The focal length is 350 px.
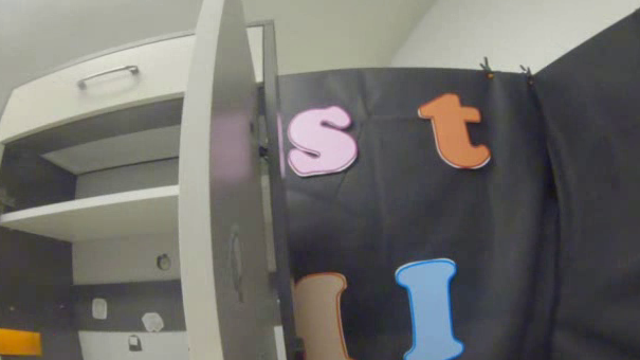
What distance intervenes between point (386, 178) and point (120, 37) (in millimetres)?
1884

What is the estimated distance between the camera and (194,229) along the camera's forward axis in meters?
0.14

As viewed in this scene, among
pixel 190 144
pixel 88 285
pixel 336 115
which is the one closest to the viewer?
pixel 190 144

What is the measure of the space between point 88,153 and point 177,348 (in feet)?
1.65

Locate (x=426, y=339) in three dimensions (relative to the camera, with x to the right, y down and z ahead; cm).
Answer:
(27.2, 44.1, 72.9)

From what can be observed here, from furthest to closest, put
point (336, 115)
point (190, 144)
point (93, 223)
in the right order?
point (336, 115)
point (93, 223)
point (190, 144)

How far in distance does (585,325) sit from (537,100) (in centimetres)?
87.1

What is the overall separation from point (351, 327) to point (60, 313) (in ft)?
2.31

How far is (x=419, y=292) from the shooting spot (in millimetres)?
783

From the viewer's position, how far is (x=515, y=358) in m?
0.69

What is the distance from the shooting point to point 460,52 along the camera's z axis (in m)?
1.70

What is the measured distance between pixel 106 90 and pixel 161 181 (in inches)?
11.35

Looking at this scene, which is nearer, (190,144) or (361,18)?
(190,144)

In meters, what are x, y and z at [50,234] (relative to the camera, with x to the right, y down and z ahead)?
(-0.562, 0.089, 0.537)

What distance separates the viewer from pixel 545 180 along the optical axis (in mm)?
878

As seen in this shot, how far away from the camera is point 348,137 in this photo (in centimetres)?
98.3

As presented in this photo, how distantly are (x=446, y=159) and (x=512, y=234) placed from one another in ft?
1.00

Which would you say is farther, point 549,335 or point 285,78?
point 285,78

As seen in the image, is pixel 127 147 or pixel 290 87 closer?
pixel 127 147

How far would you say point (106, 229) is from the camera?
562mm

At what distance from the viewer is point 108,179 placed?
27.58 inches

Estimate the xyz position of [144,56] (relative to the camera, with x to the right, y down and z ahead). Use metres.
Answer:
(-0.302, -0.265, 0.512)

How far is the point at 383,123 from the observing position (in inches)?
39.66
